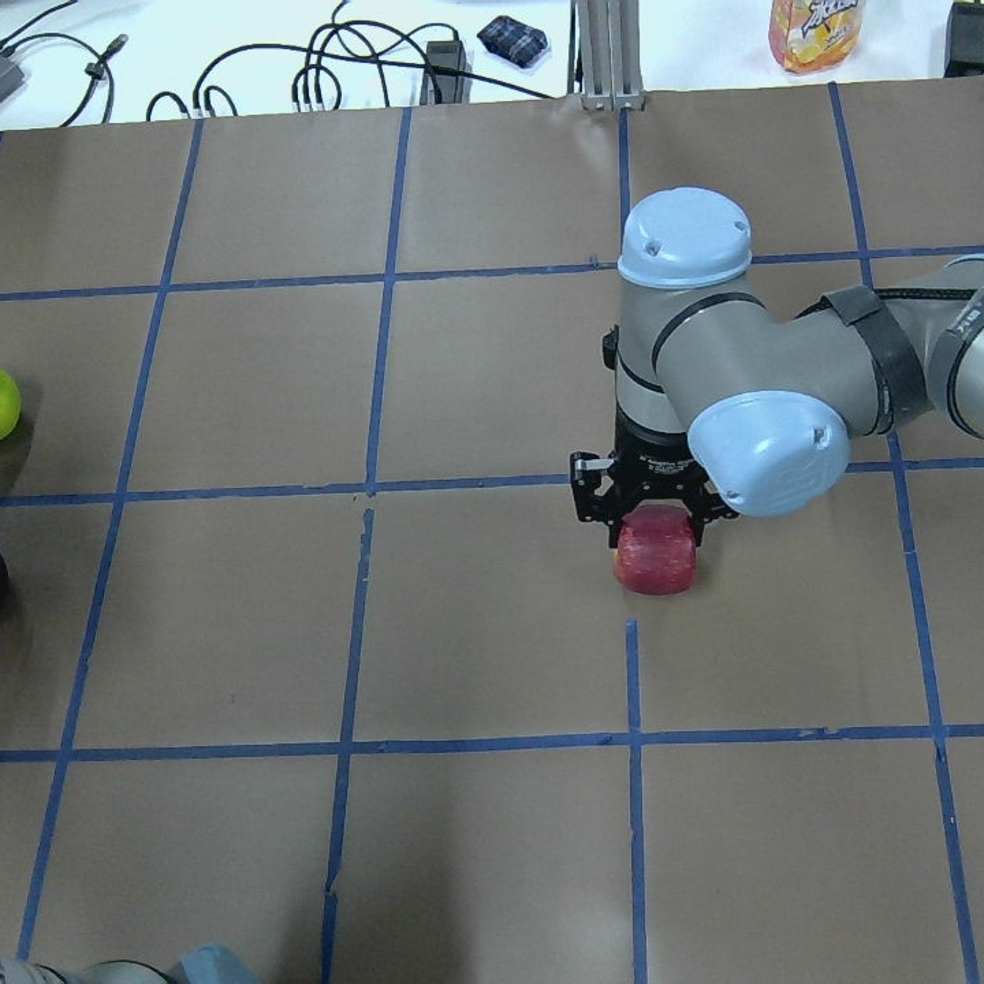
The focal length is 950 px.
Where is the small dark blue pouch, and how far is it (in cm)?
(521, 44), 120.3 cm
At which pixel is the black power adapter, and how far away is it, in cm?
(966, 25), 117.4 cm
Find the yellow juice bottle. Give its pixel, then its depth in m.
(805, 36), 1.143 m
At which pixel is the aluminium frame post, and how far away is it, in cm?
(607, 32), 97.3 cm
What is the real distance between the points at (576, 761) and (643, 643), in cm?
11.3
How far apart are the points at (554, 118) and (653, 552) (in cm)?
55.7
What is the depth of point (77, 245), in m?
1.038
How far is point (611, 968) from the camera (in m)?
0.716
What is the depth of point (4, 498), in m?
0.910
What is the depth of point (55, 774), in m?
0.801
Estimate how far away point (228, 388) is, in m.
0.947
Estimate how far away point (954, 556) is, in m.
0.835
